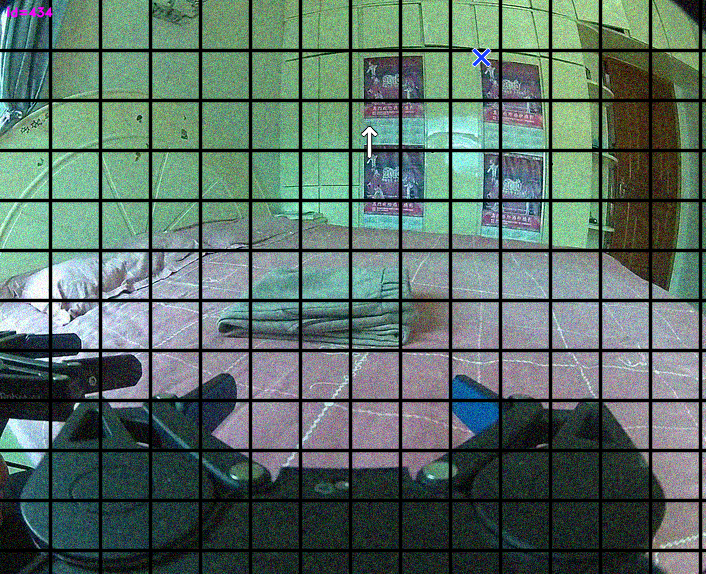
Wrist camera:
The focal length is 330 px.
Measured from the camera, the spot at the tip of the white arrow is 6 ft away.
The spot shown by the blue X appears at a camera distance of 5 ft.
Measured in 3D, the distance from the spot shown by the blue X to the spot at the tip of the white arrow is 3 ft.
